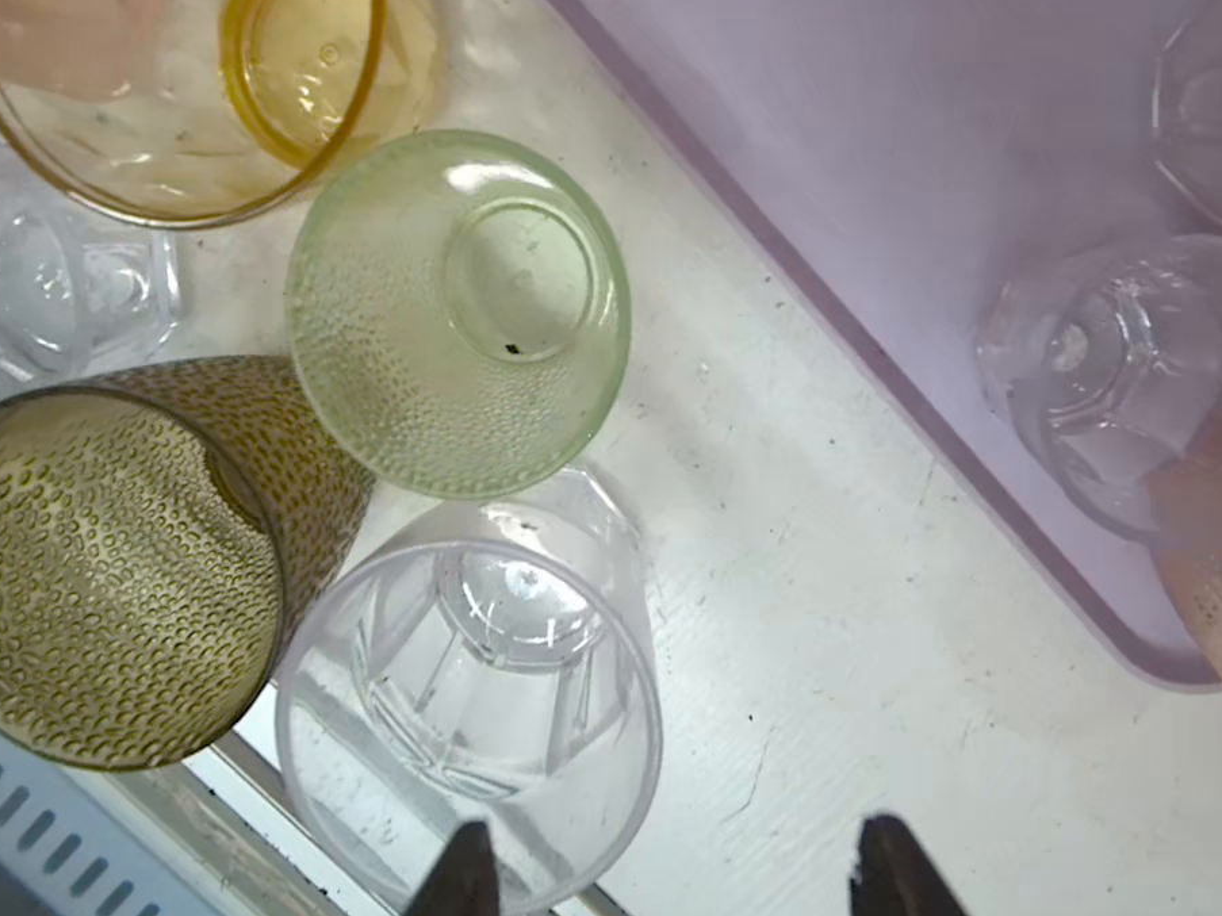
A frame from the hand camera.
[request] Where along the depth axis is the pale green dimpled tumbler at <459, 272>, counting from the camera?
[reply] 19.3 centimeters
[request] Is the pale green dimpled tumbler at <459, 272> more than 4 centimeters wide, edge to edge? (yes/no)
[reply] Yes
